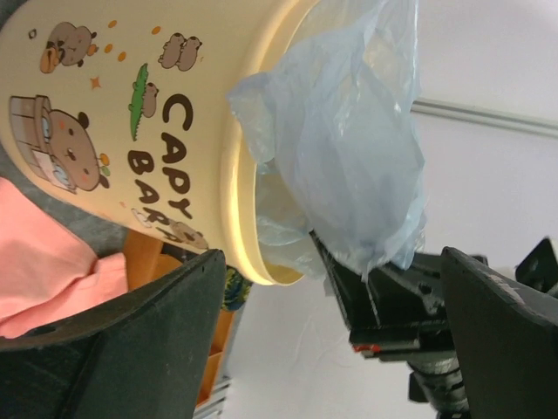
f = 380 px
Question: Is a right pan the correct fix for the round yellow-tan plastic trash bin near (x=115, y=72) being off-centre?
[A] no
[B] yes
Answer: A

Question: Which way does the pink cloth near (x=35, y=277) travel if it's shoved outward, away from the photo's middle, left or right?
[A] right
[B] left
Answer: B

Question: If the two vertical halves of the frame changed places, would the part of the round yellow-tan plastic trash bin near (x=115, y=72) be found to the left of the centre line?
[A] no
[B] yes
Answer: A

